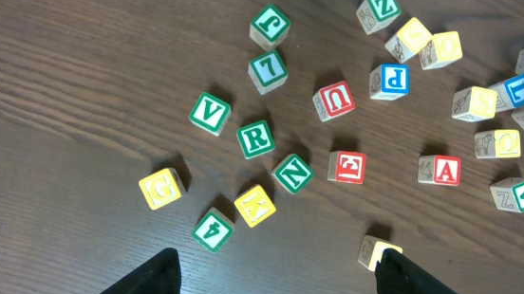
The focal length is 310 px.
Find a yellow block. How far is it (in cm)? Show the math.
Position in the image: (414, 34)
Edge pixels: (404, 25), (425, 46)
Size in the image = sqrt((425 - 404)^2 + (46 - 25)^2) = 30 px
Actual size ≈ 3.1 cm
Distance from the camera = focal length * actual size / size in the image = 310 * 3.1 / 30 = 32.0 cm
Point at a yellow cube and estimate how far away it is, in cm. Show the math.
Position in the image: (161, 186)
Edge pixels: (144, 196), (179, 179)
Size in the image = sqrt((179 - 144)^2 + (196 - 179)^2) = 39 px
Actual size ≈ 3.4 cm
Distance from the camera = focal length * actual size / size in the image = 310 * 3.4 / 39 = 27.0 cm
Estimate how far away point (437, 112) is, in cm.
35.3
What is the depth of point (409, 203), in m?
0.344
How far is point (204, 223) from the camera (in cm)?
28.8
